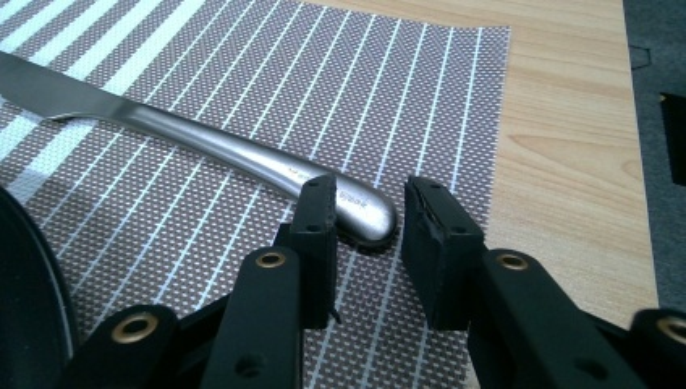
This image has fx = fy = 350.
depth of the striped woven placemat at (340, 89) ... 15 centimeters
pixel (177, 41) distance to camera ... 17 centimeters
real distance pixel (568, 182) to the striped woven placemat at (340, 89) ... 9 centimeters
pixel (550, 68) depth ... 15 centimeters
